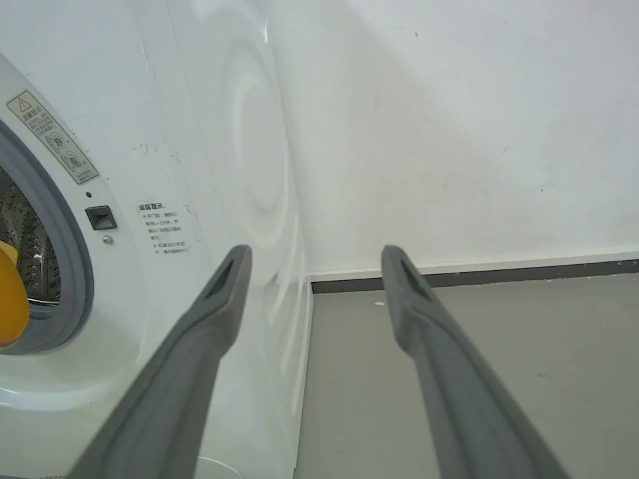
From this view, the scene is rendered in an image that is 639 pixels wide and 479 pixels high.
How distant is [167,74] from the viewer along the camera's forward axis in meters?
0.229

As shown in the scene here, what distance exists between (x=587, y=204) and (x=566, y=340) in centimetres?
32.0

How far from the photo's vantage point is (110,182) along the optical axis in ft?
0.813

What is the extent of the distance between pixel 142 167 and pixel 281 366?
0.354 m

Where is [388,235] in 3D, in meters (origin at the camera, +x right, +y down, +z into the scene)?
(0.171, -0.011, 0.826)

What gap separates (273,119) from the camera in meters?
0.583

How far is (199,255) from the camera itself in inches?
10.81

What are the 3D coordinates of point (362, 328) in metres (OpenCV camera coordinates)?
(0.102, 0.214, 0.792)

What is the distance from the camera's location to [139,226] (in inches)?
10.44

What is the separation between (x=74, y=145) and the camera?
25.5cm

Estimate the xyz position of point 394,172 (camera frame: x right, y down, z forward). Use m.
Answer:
(0.170, -0.153, 0.753)

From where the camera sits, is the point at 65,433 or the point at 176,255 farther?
the point at 65,433

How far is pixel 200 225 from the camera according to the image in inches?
10.38

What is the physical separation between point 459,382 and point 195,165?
250 millimetres

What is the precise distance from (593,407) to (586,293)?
33.0 centimetres

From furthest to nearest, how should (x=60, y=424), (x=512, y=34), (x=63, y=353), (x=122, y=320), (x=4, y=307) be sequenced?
(x=512, y=34) → (x=60, y=424) → (x=63, y=353) → (x=122, y=320) → (x=4, y=307)

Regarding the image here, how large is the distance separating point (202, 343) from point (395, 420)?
2.015 ft

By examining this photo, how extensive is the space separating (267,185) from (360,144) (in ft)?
1.034

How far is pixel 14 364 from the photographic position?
1.313ft

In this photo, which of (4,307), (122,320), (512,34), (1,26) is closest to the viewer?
(1,26)

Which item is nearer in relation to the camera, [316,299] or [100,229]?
[100,229]

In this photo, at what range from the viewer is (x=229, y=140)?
347 millimetres

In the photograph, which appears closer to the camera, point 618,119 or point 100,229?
point 100,229
